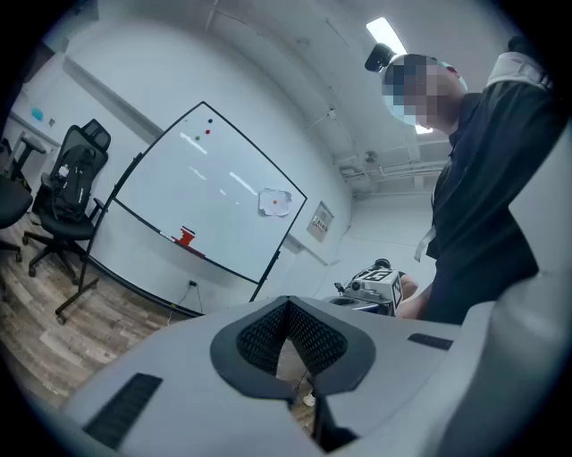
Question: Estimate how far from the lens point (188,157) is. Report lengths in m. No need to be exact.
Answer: 0.68 m

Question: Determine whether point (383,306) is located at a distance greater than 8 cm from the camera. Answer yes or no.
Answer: yes

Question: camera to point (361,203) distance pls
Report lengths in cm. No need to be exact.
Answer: 223 cm

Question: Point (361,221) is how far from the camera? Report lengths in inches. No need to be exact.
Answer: 81 in

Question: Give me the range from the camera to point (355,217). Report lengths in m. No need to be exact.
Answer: 2.18 m

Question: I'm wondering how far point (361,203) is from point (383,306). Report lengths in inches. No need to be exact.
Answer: 97 in

